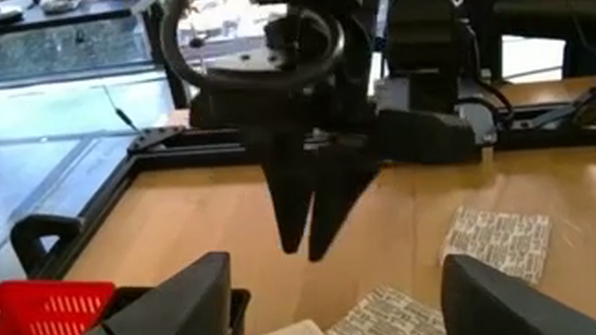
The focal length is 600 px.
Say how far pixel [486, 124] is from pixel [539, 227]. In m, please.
0.161 m
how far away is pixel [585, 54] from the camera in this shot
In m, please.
0.862 m
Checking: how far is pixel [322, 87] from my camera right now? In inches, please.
13.3 in
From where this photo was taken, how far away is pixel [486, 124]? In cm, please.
65.5 cm
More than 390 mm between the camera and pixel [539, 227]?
yes
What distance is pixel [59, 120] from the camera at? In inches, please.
122.9 in
